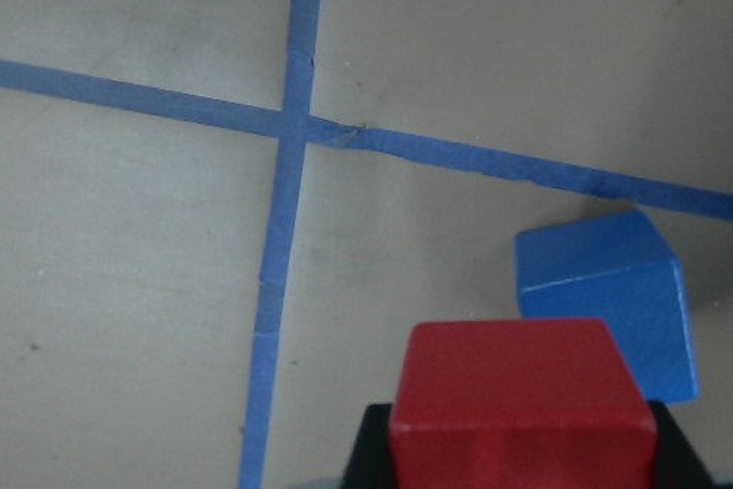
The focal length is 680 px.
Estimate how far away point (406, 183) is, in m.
0.246
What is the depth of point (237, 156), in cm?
24.6
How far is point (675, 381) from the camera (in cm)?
20.9
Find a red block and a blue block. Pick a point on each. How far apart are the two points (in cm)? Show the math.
Red block: at (523, 424), depth ≈ 12.4 cm
Blue block: at (608, 267), depth ≈ 20.5 cm
Gap across the image ≈ 3.8 cm
Depth gap = 20.5 - 12.4 = 8.1 cm
Distance = sqrt(gap across the image^2 + depth gap^2) = sqrt(3.8^2 + 8.1^2) = 8.9 cm
